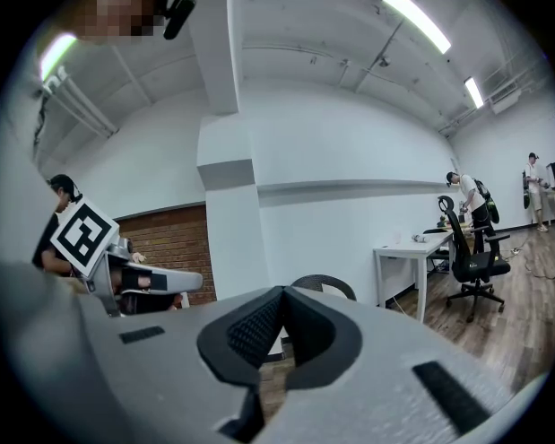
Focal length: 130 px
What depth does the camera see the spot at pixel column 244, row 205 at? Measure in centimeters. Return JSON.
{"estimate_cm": 101.9}
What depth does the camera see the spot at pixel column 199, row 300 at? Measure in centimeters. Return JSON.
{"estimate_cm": 105.6}
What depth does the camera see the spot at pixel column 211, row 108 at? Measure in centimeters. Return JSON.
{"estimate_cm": 90.0}
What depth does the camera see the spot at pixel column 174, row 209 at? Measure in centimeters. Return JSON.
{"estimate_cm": 110.2}
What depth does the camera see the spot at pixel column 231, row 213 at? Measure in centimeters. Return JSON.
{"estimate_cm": 100.2}
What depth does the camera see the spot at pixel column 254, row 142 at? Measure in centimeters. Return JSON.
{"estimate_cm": 113.9}
